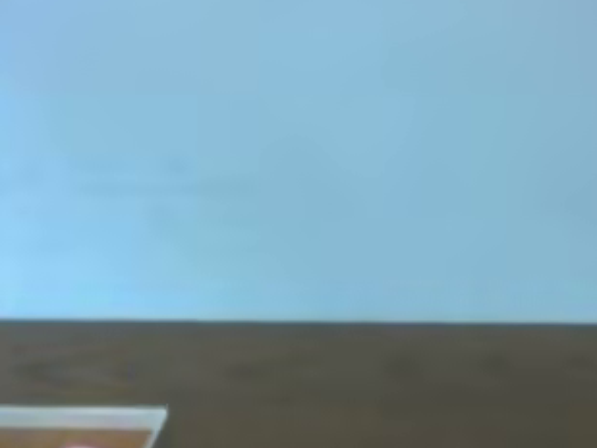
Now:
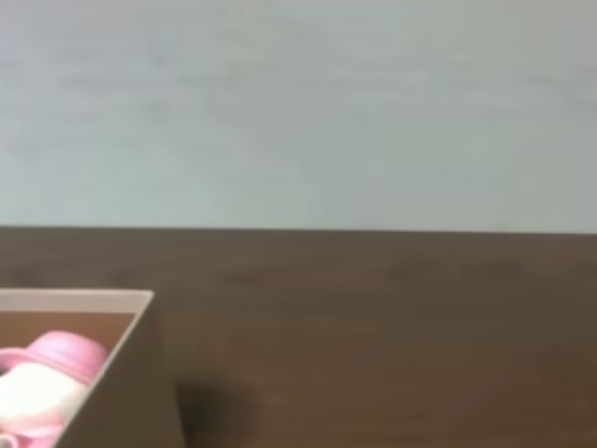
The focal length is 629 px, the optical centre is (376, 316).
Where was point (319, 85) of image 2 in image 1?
[318, 193]
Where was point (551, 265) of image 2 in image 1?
[538, 356]
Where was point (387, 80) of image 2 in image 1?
[380, 187]
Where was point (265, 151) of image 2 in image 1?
[267, 251]
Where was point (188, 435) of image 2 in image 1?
out of view
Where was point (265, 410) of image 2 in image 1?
out of view
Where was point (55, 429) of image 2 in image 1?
out of view
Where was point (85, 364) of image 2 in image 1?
out of view
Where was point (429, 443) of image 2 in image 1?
out of view
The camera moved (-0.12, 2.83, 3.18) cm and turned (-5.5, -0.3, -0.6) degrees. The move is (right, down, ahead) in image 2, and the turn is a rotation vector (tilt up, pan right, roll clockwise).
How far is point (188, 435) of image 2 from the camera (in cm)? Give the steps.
In image 1: out of view, so can't triangulate
Depth: about 36.3 cm
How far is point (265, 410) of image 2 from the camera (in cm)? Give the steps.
In image 1: out of view, so can't triangulate
Depth: about 38.2 cm
